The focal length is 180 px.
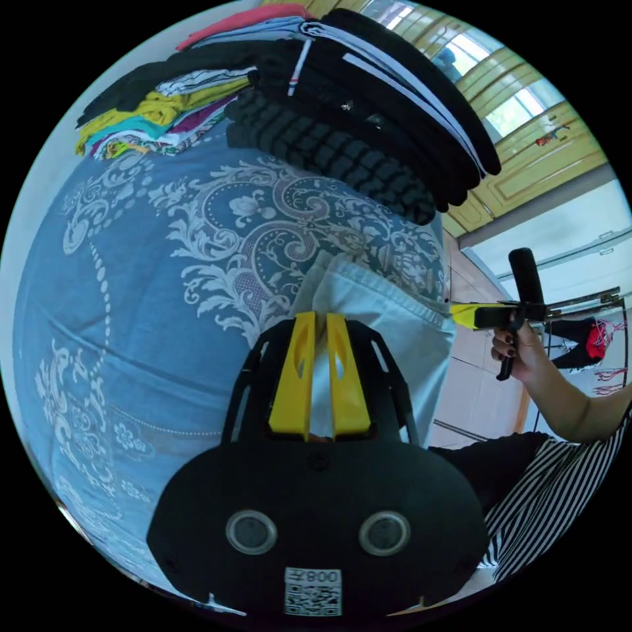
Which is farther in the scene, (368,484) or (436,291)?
(436,291)

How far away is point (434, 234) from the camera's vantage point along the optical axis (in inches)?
12.51

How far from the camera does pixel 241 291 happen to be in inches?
8.23

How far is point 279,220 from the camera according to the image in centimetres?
23.2

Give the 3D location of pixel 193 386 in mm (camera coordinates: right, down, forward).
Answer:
(-150, 78, 180)

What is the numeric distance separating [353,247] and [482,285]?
206.9 centimetres

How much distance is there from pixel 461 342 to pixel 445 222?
3.287 ft

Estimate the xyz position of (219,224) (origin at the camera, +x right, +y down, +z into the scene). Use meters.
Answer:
(-0.135, -0.130, 0.207)

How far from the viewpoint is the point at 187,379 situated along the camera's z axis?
179mm

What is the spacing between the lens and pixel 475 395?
1273 millimetres

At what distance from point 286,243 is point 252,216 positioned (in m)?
0.07

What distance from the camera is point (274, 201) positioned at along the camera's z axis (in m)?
0.23

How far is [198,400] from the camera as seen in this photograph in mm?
180

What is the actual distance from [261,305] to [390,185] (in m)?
0.28

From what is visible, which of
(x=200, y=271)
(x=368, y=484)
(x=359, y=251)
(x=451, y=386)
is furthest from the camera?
(x=451, y=386)

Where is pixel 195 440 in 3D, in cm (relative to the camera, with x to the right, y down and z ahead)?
(-15.5, 14.9, 17.0)

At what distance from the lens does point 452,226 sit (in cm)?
122.9

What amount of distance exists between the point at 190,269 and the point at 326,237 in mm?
187

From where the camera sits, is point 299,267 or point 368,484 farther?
point 299,267

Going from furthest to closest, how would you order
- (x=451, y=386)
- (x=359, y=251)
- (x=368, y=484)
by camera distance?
(x=451, y=386) > (x=359, y=251) > (x=368, y=484)

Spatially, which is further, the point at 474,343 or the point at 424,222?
the point at 474,343

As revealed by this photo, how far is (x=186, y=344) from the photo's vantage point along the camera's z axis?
183mm

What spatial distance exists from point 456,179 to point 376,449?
15.00 inches
